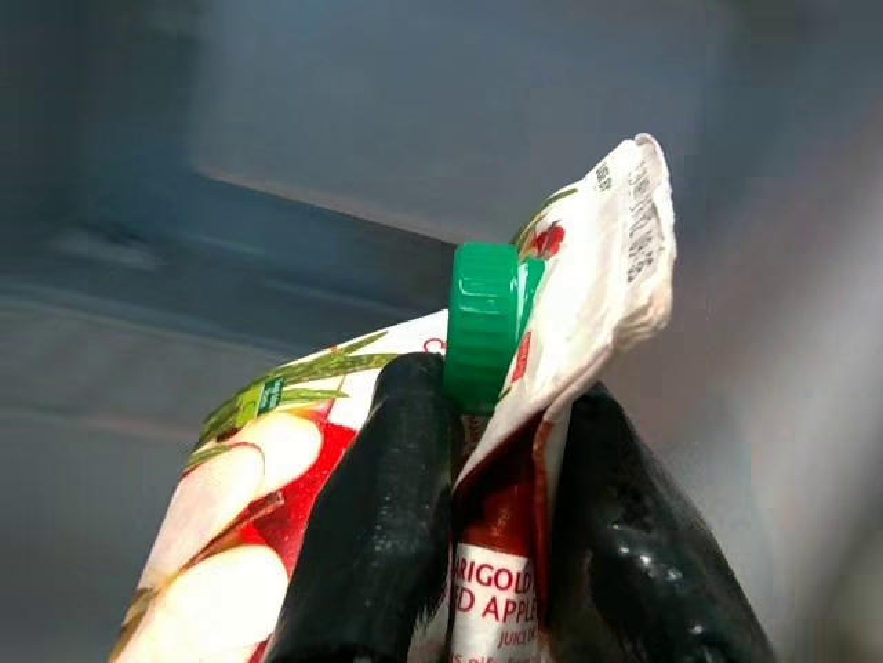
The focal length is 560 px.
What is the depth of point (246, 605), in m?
0.082
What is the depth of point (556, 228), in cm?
8.7
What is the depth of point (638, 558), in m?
0.057
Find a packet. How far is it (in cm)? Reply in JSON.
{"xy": [213, 586], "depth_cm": 8.6}
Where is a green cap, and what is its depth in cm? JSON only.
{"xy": [491, 289], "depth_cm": 8.0}
